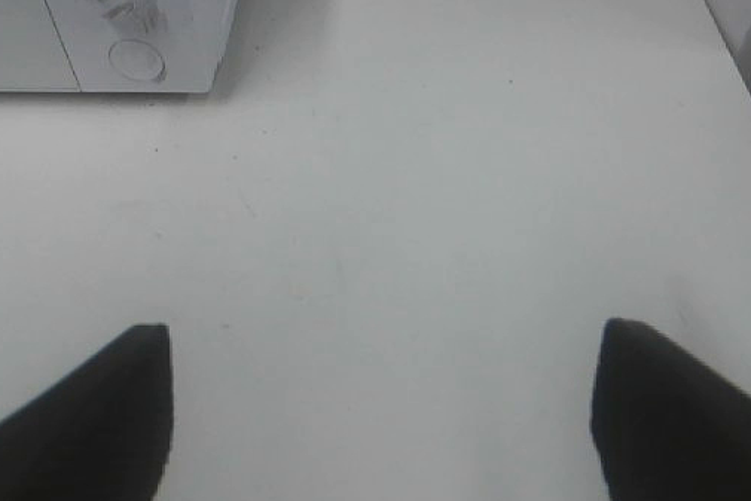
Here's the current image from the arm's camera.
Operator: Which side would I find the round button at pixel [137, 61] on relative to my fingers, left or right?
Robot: left
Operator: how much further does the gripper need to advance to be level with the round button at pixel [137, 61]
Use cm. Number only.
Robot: 41
